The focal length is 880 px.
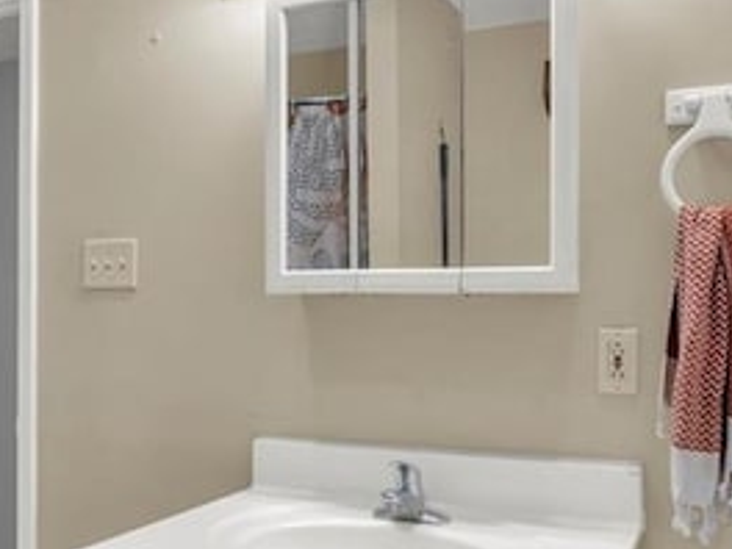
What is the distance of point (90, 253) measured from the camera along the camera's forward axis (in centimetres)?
206

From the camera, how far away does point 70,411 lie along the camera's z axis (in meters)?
2.08

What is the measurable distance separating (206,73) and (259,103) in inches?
6.2

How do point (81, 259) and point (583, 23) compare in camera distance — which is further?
point (81, 259)

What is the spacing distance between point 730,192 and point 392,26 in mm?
693

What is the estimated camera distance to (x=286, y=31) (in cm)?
180

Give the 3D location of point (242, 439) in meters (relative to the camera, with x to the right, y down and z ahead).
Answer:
(-0.27, 0.36, 1.86)

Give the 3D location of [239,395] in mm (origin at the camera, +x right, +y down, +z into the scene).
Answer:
(-273, 262, 1867)

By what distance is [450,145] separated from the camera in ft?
5.44

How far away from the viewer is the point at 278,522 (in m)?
1.57

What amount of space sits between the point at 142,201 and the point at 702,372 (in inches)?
49.4

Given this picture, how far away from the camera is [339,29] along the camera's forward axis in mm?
1758

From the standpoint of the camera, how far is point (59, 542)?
2.07 metres

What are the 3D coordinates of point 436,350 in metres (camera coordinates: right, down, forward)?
(0.13, 0.15, 1.68)

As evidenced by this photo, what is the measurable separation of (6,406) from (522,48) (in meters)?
2.59

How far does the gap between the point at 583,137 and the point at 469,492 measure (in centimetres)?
67

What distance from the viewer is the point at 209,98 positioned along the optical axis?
1.93 meters

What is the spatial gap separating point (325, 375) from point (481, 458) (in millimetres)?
367

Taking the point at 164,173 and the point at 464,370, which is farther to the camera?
the point at 164,173

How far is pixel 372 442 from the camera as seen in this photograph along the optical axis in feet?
5.66

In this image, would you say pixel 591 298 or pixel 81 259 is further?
pixel 81 259
